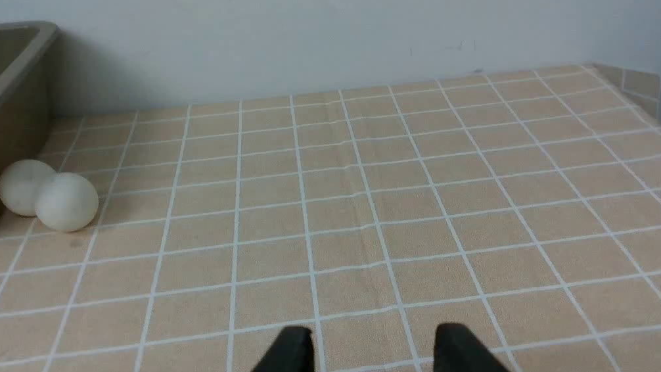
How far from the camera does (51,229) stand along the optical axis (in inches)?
16.41

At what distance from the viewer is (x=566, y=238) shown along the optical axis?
36.3 centimetres

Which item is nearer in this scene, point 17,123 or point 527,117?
point 17,123

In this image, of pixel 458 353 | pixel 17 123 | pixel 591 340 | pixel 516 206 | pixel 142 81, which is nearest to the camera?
pixel 458 353

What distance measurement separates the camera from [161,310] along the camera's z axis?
339 millimetres

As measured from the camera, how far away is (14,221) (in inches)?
16.90

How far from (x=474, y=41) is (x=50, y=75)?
389 mm

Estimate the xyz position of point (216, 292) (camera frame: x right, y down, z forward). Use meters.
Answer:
(-0.067, 0.063, 0.349)

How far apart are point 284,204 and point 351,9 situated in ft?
0.70

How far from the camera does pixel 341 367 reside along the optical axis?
29.3 centimetres

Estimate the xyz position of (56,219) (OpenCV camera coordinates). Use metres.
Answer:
(-0.178, 0.022, 0.395)

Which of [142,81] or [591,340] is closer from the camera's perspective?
[591,340]

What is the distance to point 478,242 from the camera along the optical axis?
0.37 meters

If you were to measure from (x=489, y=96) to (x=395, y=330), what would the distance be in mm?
301

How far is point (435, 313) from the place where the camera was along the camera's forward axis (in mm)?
318

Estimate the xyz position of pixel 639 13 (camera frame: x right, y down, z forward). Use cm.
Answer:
(29.1, -16.2, 56.2)

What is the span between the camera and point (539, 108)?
1.685 feet

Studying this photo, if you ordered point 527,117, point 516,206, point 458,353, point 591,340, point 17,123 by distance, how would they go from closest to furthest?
point 458,353 → point 591,340 → point 516,206 → point 17,123 → point 527,117

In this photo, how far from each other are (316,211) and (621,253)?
19.4 centimetres

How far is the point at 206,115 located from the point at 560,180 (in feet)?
1.03

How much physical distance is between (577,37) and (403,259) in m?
0.34

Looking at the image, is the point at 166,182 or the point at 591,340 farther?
the point at 166,182

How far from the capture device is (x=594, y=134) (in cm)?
46.8
